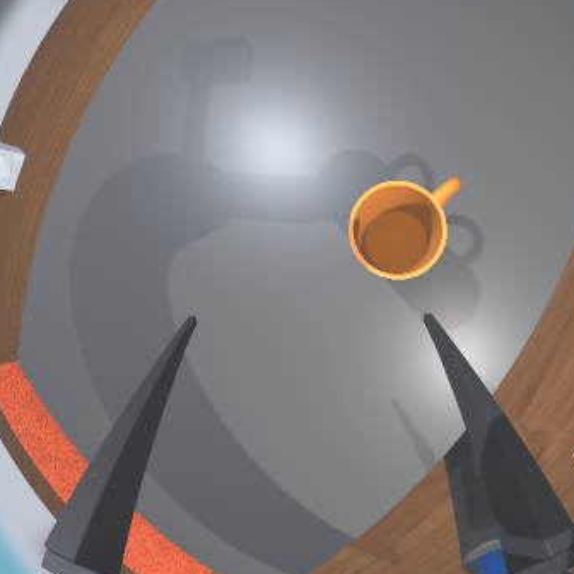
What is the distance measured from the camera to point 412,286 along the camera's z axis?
299 mm

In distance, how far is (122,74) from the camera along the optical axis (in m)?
0.42

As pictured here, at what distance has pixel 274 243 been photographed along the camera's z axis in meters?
0.34

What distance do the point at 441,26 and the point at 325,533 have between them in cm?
68.7

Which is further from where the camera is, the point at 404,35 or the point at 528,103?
the point at 404,35

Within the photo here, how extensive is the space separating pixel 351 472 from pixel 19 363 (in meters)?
0.81

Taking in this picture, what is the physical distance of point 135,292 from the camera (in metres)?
0.42

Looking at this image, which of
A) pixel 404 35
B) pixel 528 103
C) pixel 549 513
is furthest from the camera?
pixel 404 35

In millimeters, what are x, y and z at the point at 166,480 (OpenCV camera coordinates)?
(-204, 324, 434)

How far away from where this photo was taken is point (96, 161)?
0.44m

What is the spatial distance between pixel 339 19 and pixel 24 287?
9.423 feet

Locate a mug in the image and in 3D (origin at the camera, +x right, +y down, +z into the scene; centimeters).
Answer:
(400,228), at (11.3, -5.8, 29.5)

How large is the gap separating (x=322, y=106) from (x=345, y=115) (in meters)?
0.03

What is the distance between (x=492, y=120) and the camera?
25.5 centimetres

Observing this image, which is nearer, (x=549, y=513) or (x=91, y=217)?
(x=549, y=513)

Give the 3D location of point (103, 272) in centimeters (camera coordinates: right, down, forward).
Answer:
(-29.1, -1.9, 44.2)

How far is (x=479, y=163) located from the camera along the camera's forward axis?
26.6cm

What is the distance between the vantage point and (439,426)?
29.5 cm
